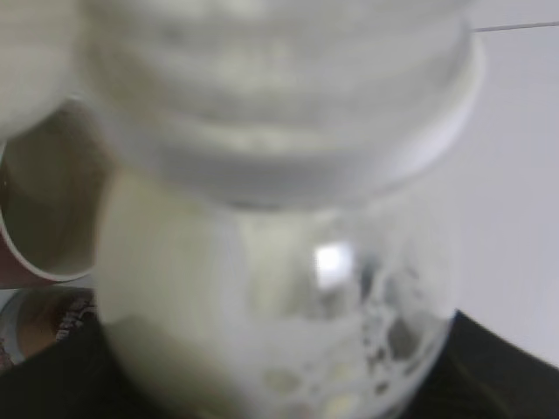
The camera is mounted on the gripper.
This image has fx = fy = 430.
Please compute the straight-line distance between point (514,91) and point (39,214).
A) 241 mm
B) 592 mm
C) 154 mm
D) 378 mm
D)

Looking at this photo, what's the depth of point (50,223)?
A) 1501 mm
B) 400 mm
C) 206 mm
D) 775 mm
C)

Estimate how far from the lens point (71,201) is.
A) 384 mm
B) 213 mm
B)

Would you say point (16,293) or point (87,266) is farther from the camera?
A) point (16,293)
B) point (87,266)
A)

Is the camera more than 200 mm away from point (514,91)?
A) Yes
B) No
A)

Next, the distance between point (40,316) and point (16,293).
30 mm

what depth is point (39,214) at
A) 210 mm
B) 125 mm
A)

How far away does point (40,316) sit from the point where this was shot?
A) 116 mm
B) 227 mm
B)

